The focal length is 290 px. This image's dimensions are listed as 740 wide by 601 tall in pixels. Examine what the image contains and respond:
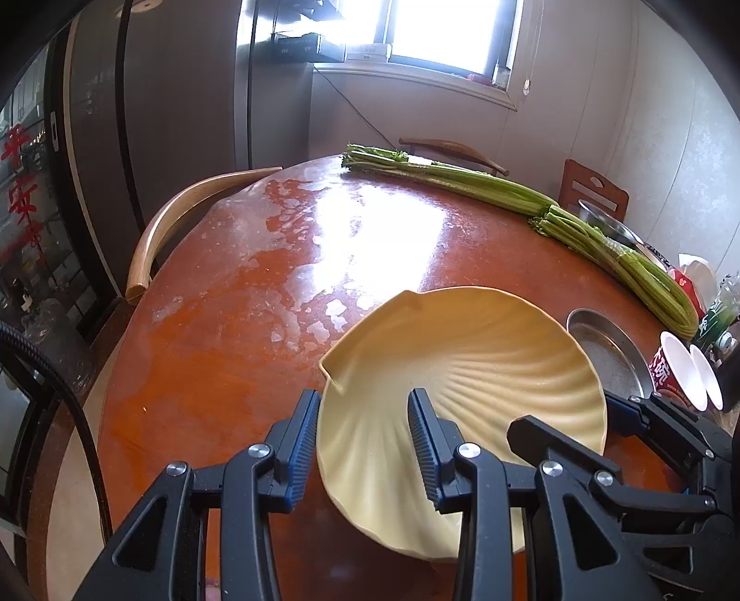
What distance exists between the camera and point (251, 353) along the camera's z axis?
177 millimetres

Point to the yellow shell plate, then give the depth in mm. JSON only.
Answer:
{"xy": [462, 370], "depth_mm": 152}

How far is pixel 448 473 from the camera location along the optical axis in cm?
7.1

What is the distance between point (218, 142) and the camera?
564 millimetres

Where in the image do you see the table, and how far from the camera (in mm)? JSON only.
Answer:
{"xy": [370, 241], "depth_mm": 290}

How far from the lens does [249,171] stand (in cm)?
52.2

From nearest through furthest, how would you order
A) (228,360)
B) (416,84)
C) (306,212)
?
(228,360), (306,212), (416,84)

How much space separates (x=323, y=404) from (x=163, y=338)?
0.479 feet

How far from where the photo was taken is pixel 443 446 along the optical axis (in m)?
0.080

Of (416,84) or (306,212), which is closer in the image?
(306,212)

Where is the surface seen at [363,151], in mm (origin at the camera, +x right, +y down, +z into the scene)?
(-7, -304, 438)

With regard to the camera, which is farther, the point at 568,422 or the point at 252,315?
the point at 252,315

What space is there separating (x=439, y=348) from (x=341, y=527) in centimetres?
11.2

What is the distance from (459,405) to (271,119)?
3.172 ft

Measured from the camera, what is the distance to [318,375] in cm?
17.4

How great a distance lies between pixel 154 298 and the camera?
0.641 feet

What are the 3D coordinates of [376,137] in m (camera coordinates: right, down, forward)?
(0.040, -0.838, 1.089)

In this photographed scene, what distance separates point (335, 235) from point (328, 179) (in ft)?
0.612

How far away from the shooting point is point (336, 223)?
308mm
